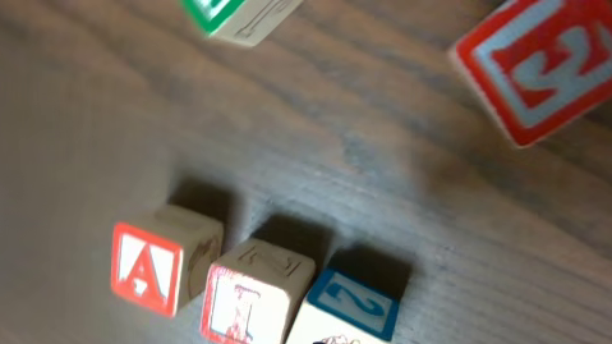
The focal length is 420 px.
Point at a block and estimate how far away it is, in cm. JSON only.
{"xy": [166, 253], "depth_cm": 14.4}
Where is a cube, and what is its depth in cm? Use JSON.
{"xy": [348, 313], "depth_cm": 13.2}
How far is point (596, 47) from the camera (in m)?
0.088
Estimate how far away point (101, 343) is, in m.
0.213
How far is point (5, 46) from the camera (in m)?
0.181
